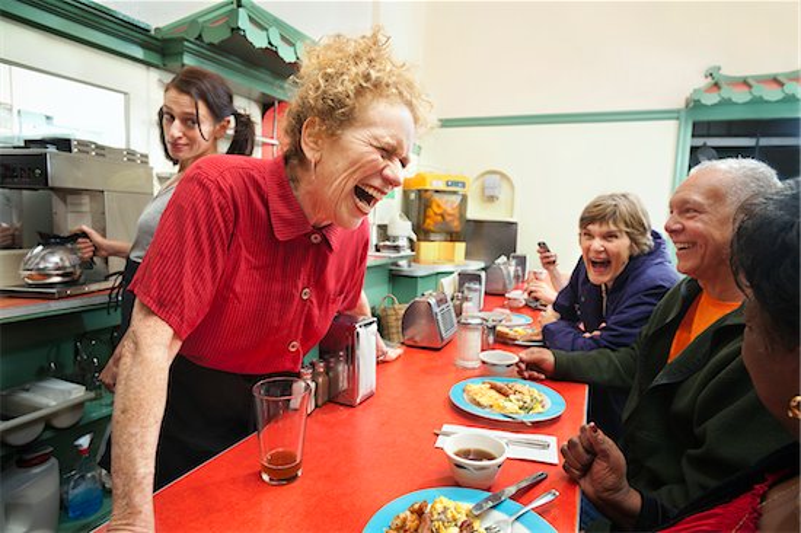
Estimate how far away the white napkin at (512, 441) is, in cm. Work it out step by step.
Edge pixels: (434, 434), (559, 451)
Actual size across the view ~ 31.7 cm
Apparent size = sqrt((559 - 434)**2 + (451 - 434)**2) = 126 px
Focal length ~ 450 px
Distance = focal length * actual size / apparent size = 450 * 31.7 / 126 = 113.2 cm
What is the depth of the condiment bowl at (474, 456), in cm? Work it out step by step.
Edge pixels: (442, 448), (506, 448)
Actual size across the view ~ 13.9 cm
Apparent size = 506 - 442 = 64 px
Distance = focal length * actual size / apparent size = 450 * 13.9 / 64 = 97.7 cm
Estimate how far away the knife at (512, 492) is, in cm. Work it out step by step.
Edge pixels: (470, 512), (545, 472)
Actual size across the view ~ 17.1 cm
Apparent size = sqrt((545 - 470)**2 + (512 - 472)**2) = 85 px
Distance = focal length * actual size / apparent size = 450 * 17.1 / 85 = 90.5 cm
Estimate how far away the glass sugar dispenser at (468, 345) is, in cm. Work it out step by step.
Edge pixels: (470, 315), (467, 369)
Actual size across the view ~ 20.5 cm
Apparent size = sqrt((470 - 467)**2 + (369 - 315)**2) = 54 px
Distance = focal length * actual size / apparent size = 450 * 20.5 / 54 = 170.8 cm
